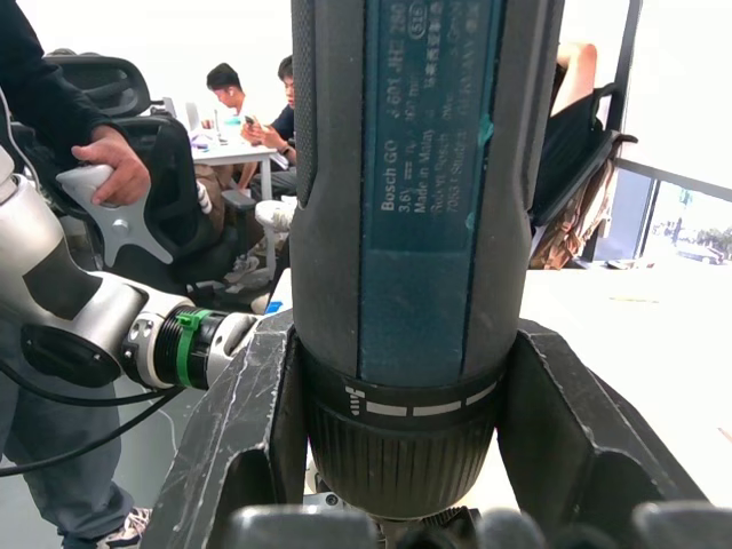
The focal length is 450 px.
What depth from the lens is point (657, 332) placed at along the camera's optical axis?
18.33 inches

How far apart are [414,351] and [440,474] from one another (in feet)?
0.09

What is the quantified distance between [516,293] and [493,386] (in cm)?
1.7

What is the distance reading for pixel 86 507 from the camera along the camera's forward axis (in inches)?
30.67

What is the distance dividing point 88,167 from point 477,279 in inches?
29.20

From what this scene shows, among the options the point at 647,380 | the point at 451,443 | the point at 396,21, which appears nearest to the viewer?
the point at 396,21

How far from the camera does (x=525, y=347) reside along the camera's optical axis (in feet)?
0.24

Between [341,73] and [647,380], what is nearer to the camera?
[341,73]

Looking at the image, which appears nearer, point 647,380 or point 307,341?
point 307,341

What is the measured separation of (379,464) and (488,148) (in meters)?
0.06

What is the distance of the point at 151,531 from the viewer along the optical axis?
0.161 feet

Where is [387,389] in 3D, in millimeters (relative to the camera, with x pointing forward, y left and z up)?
(68, -3, -18)

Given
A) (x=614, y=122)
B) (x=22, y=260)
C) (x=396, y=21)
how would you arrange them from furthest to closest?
(x=614, y=122) > (x=22, y=260) > (x=396, y=21)

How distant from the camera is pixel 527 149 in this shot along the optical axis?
6.2 centimetres

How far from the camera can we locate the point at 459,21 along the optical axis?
0.06 metres

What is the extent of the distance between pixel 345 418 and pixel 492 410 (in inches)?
1.02

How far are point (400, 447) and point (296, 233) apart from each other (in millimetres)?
39

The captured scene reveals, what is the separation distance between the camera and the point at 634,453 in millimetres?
57

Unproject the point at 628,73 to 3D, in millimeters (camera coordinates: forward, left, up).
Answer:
(1175, -699, 526)

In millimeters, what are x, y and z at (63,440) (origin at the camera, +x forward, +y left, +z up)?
(665, 454, -254)

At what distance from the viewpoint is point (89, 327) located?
29.2 centimetres

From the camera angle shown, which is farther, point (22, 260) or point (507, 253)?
point (22, 260)

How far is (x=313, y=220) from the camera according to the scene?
2.54 inches
